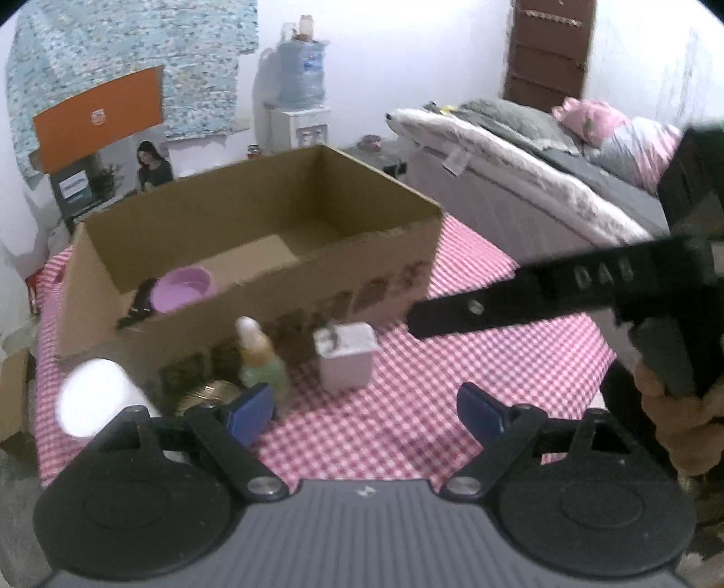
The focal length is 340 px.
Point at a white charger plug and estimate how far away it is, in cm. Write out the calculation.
Location: (346, 362)
Opposite edges: (318, 362), (378, 352)
Size in pixels = √((378 − 318)² + (362 − 352)²) = 61 px
Real size ≈ 4.4 cm
Depth = focal length × real size / size in pixels = 340 × 4.4 / 61 = 24.5 cm
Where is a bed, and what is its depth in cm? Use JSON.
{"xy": [542, 182], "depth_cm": 54.5}
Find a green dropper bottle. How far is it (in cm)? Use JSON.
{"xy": [260, 357], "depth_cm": 20.7}
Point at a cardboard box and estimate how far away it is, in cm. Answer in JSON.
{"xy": [316, 308], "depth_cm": 25.3}
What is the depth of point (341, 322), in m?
0.283
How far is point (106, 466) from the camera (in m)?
0.054
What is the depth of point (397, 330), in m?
0.325
